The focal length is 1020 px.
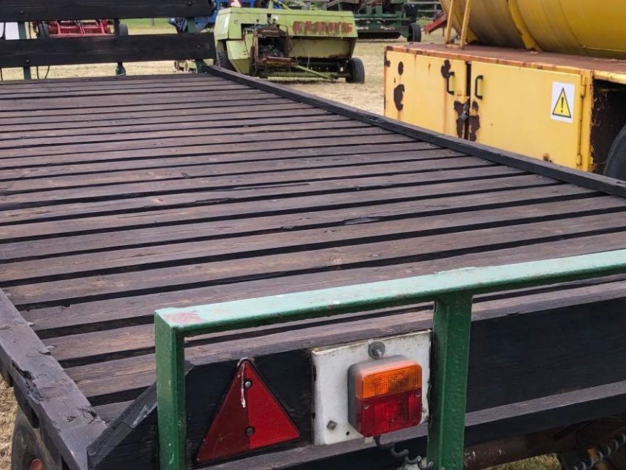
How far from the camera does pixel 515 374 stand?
76.2 inches

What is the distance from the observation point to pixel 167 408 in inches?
66.1

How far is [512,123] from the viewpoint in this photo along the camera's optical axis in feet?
22.1

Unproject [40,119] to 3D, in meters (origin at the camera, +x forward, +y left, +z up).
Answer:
(5.53, 1.40, 0.59)

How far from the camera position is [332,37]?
16494 mm

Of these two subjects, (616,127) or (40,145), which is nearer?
(40,145)

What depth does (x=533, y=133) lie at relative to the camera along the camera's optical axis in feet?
21.5

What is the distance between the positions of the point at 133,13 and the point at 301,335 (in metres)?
5.52

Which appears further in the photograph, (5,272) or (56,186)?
(56,186)

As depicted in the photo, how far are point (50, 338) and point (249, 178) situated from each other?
5.65ft

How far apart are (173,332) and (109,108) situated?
4501 mm

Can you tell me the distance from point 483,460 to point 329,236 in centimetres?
99

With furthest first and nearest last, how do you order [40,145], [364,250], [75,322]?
1. [40,145]
2. [364,250]
3. [75,322]

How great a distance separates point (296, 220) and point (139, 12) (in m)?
4.36

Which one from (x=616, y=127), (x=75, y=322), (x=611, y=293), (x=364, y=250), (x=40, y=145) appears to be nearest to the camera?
(x=611, y=293)

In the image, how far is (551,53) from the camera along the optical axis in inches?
279

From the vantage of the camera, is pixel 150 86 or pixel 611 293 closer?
pixel 611 293

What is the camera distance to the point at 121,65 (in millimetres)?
7466

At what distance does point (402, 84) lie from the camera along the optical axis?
325 inches

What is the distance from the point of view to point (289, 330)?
232 cm

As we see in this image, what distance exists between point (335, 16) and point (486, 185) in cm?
1321

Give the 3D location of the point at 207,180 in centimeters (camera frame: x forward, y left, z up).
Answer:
(405, 40, 21)

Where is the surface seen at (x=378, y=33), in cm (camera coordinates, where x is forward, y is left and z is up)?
(2676, -172, 516)
